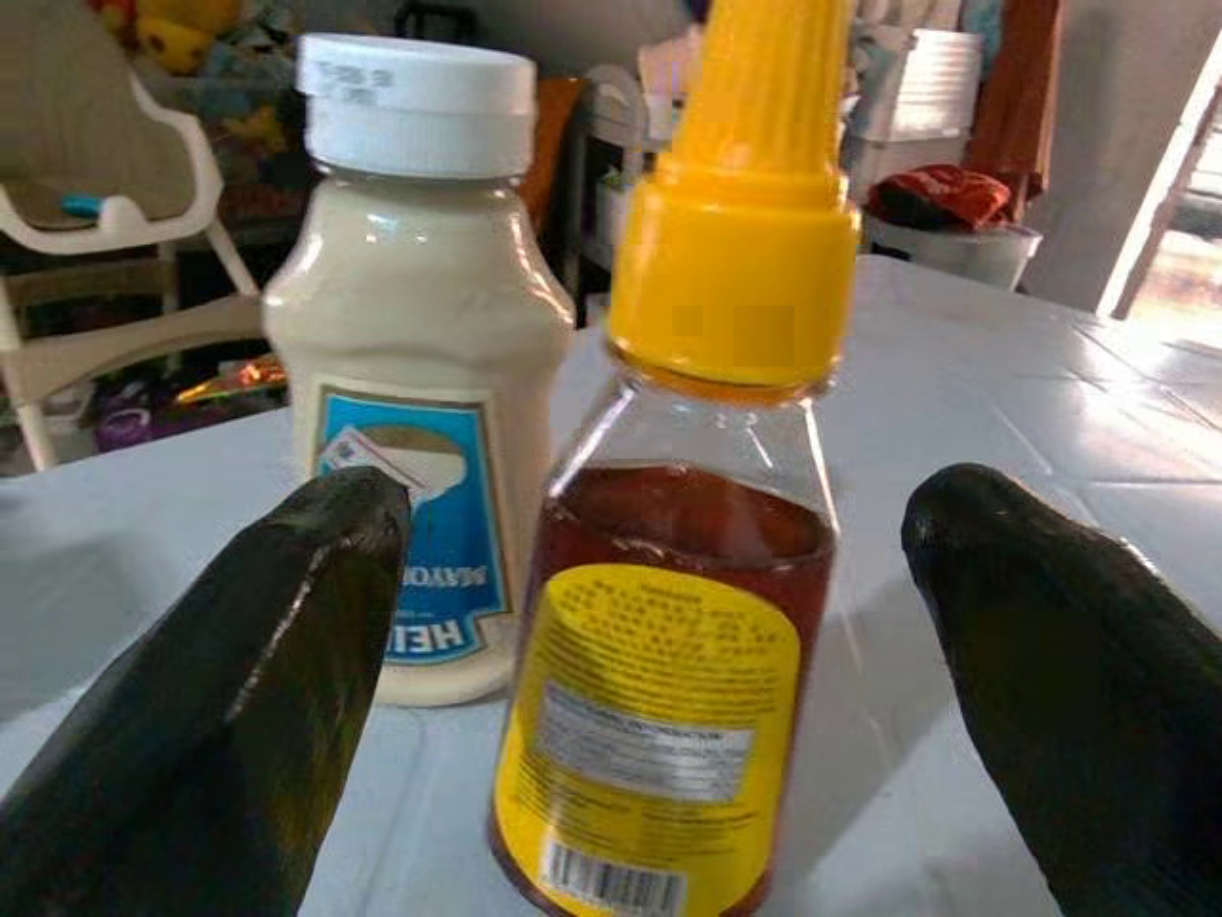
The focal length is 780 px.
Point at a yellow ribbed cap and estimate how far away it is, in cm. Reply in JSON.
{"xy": [732, 291], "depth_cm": 9.4}
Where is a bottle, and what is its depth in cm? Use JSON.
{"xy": [417, 314], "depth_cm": 14.0}
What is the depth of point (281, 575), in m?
0.068
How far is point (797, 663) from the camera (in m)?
0.120
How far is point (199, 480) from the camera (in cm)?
25.7
